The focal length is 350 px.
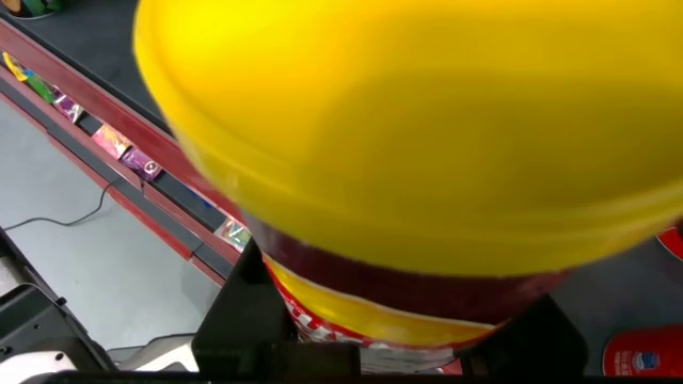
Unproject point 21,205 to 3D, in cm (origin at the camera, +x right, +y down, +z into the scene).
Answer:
(-118.3, 4.7, 131.4)

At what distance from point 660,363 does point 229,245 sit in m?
0.664

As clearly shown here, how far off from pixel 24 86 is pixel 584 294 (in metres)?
1.306

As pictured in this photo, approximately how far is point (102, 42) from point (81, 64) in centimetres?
4.1

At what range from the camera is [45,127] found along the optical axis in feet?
4.522

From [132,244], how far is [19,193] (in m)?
0.520

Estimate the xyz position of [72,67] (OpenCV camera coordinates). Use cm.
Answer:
(-30.3, -14.2, 39.8)

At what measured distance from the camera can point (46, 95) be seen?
924mm

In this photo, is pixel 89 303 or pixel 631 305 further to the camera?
pixel 89 303

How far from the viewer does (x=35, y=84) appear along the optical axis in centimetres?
94.1

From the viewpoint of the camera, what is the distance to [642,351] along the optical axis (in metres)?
0.224

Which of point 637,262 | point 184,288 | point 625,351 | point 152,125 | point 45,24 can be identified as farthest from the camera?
point 184,288

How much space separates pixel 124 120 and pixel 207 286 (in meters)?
0.904

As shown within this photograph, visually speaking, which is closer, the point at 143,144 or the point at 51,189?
the point at 143,144

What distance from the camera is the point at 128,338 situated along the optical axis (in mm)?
1125

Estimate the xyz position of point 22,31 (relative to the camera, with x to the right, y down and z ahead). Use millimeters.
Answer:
(-386, -197, 432)

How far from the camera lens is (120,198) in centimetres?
125.4

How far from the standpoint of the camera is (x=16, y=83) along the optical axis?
979 mm

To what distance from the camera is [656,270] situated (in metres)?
0.283

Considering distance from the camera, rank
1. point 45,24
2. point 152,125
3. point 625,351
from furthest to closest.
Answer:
1. point 45,24
2. point 152,125
3. point 625,351

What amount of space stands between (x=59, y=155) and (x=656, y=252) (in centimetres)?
176.5

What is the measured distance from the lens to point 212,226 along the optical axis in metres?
0.749
